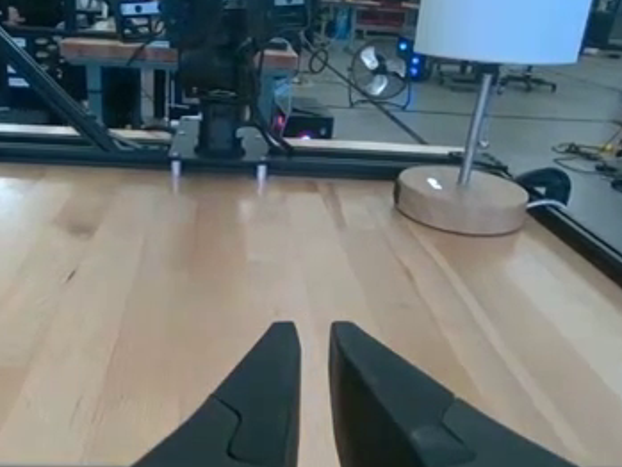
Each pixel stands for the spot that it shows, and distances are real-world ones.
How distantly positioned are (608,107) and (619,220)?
193.2 centimetres

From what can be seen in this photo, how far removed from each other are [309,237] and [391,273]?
0.320ft

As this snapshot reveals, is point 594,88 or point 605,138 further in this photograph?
point 594,88

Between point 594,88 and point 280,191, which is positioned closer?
point 280,191

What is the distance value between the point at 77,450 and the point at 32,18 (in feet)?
7.181

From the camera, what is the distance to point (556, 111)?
481.8cm

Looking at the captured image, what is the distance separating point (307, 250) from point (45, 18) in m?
2.039

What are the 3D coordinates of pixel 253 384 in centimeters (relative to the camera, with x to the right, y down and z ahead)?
(-0.8, 2.0, 7.7)

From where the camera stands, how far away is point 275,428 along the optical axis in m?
0.065

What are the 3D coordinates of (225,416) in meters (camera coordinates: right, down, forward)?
(-0.010, 0.022, 0.067)

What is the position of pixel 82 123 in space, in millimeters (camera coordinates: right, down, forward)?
(-289, -139, 713)

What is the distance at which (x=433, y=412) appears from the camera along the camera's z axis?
0.235ft

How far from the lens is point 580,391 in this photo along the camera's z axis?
15.64 inches

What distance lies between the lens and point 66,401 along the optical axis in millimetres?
321

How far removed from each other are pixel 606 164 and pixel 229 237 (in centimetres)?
392.7

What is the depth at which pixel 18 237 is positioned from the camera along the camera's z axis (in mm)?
510

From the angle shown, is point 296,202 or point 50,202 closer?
point 50,202

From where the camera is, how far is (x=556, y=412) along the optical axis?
373 mm

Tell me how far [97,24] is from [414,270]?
86.14 inches

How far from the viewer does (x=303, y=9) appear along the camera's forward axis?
0.569 meters

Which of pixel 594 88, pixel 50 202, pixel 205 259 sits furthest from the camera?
pixel 594 88

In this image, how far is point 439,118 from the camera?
4.223m

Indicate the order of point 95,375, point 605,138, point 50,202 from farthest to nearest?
point 605,138, point 50,202, point 95,375
